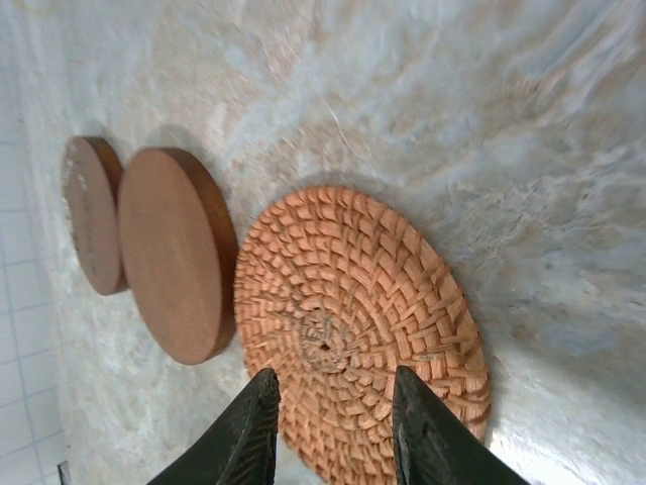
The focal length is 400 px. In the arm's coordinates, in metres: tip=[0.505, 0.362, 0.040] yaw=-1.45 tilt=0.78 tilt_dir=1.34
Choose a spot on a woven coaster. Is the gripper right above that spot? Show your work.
Woven coaster: at (343, 304)
Where the gripper would land: (396, 350)
Error right in the image ≈ -0.020 m
Error up in the image ≈ 0.007 m
Image right, in the arm's axes = (cos(yaw), sin(yaw)) = (cos(-1.45), sin(-1.45)) = (0.121, -0.993)
Image up, in the arm's axes = (-sin(yaw), cos(yaw)) = (0.993, 0.121)
Move = error right · image right + error up · image up = -0.020 · (0.121, -0.993) + 0.007 · (0.993, 0.121) = (0.005, 0.021) m
New position = tip + move = (0.505, 0.362) + (0.005, 0.021) = (0.510, 0.383) m
Length of the move = √(0.005² + 0.021²) = 0.022 m
Lined up (within 0.02 m)? 0.022 ≥ 0.02, so no
